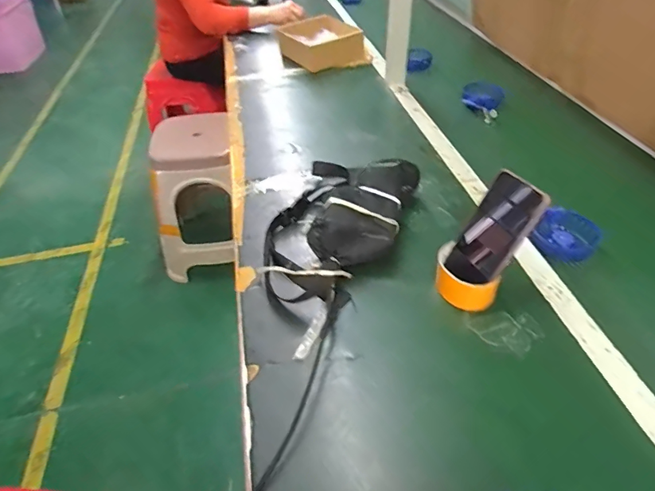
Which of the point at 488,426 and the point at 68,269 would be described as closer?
the point at 488,426

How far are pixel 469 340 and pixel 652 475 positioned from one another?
0.743ft

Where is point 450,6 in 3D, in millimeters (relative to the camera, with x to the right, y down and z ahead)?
(533, -1037, 1897)

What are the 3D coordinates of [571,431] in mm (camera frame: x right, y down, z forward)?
(287, 219, 516)

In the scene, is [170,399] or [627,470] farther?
[170,399]

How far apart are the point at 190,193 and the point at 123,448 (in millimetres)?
758

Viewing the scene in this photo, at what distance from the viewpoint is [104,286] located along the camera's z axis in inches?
62.54

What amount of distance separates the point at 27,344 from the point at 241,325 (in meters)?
1.176

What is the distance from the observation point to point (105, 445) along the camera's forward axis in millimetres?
1194

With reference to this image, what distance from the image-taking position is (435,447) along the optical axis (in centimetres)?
54.9

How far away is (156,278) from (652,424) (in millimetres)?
1492

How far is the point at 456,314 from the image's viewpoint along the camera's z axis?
0.588 metres

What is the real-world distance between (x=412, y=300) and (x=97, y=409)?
3.437 feet

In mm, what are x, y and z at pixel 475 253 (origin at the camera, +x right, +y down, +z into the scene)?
(208, 11, 617)

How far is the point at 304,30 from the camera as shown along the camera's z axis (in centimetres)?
126.6

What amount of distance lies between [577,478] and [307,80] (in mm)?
980

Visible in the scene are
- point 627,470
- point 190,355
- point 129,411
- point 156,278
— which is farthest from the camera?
point 156,278

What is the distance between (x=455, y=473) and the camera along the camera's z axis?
1.768 feet

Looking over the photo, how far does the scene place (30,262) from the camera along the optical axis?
5.310ft

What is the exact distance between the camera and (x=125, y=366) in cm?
133.1

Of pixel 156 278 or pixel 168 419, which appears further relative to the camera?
pixel 156 278

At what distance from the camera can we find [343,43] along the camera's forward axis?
1.163 meters

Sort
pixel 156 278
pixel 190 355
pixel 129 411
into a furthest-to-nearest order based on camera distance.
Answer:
pixel 156 278 > pixel 190 355 > pixel 129 411
